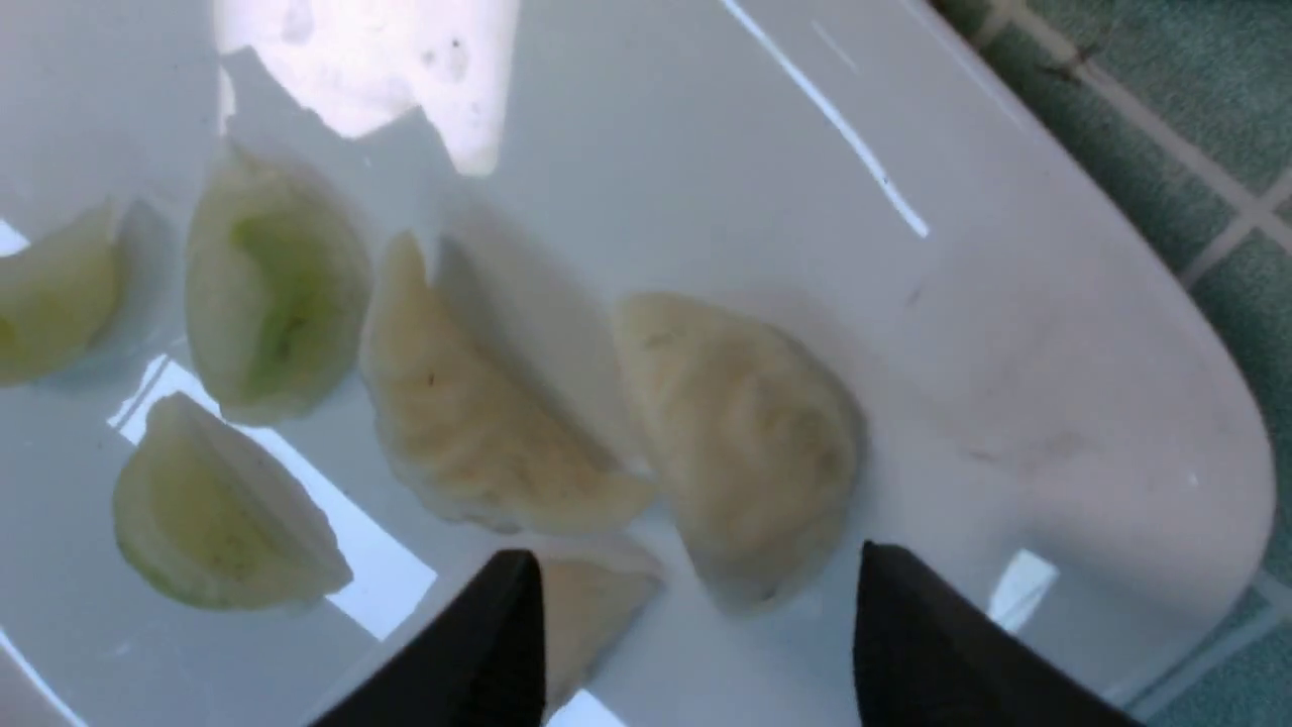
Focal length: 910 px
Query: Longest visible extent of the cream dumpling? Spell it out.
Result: Five centimetres
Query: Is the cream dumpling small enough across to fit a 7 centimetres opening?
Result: Yep
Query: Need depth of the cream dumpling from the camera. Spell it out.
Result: Fourteen centimetres
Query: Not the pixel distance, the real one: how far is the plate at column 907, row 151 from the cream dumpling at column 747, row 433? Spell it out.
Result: Five centimetres
